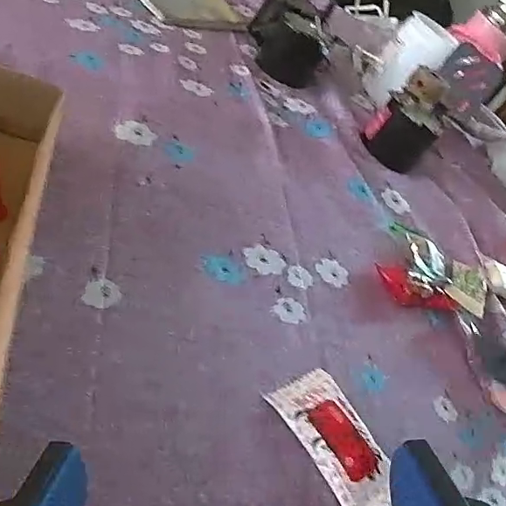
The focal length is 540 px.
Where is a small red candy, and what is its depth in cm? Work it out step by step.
Pixel: (329, 419)
Edge pixels: (319, 403), (369, 477)
Apparent span = sqrt((369 - 319)^2 + (477 - 403)^2) = 89 px
Actual span: about 4.5 cm
Depth = focal length * actual span / apparent span = 540 * 4.5 / 89 = 27.3 cm
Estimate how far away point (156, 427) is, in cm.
21.9
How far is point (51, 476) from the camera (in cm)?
9.6
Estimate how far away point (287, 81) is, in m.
0.469
